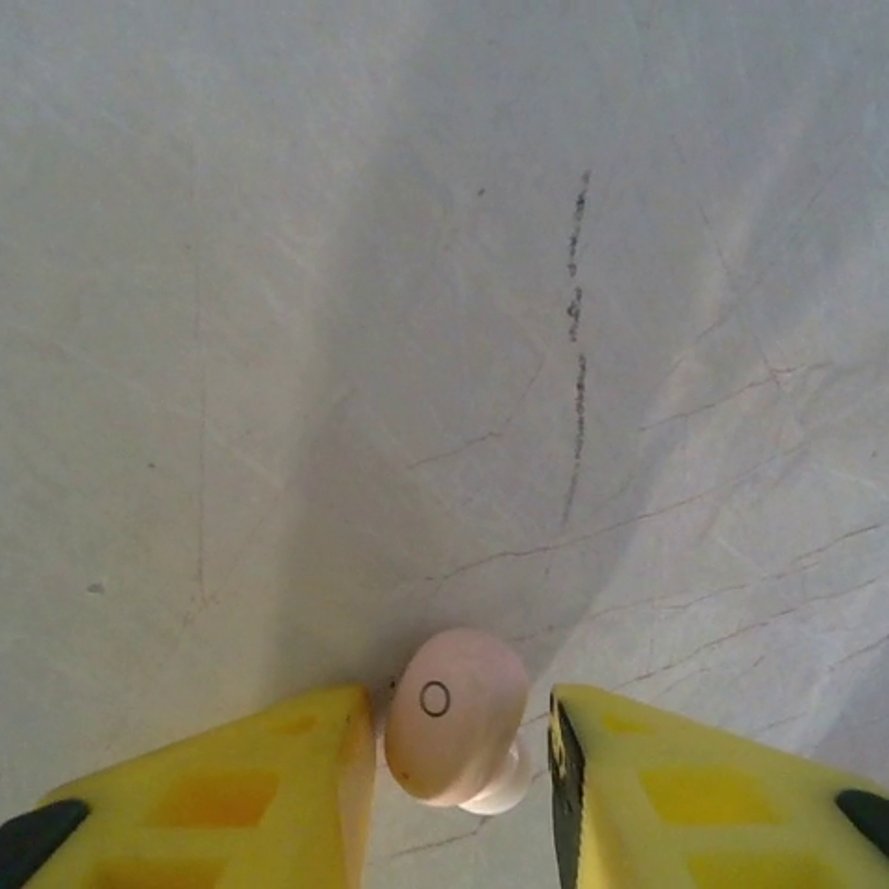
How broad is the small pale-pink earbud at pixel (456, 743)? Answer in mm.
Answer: Probably around 16 mm.
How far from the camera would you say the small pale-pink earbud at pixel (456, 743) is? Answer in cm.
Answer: Approximately 8.4 cm.
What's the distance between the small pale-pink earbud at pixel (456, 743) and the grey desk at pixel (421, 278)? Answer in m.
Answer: Roughly 0.054 m in a straight line.
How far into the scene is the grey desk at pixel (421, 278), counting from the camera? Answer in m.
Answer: Looks like 0.084 m.
